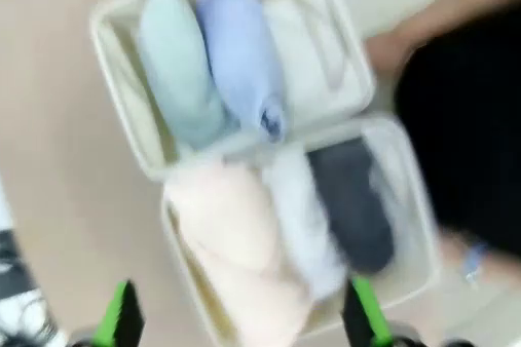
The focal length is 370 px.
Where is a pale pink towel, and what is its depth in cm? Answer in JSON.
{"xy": [221, 201], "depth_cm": 34.2}
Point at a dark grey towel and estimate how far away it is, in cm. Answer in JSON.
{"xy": [361, 227], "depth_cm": 45.8}
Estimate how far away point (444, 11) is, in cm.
43.8
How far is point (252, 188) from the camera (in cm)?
35.4
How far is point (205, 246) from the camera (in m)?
0.359
